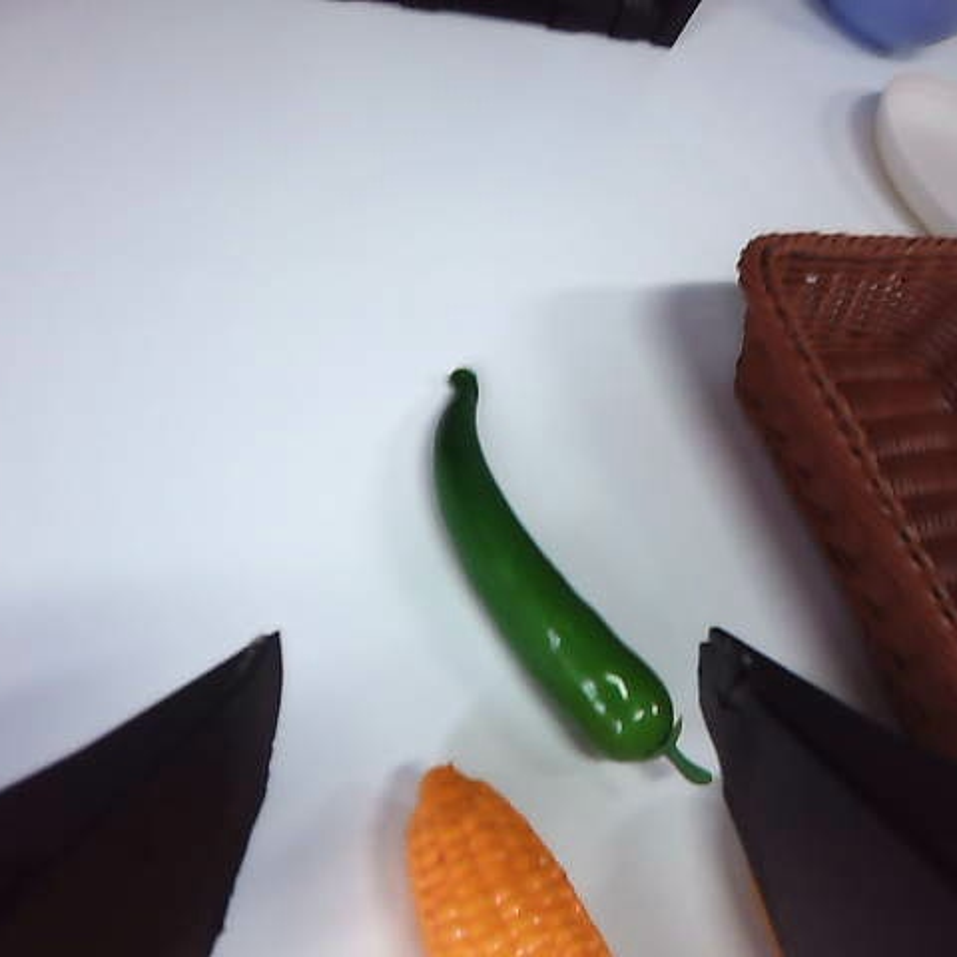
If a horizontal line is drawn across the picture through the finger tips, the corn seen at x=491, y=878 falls below it.
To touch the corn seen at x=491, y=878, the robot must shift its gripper 0.0 centimetres to the left, 10.1 centimetres down and 6.3 centimetres forward.
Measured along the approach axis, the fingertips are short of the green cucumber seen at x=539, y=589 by 14.8 centimetres.
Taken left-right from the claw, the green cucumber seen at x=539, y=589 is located 1.5 centimetres to the right.
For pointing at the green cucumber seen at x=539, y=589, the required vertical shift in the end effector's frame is down.
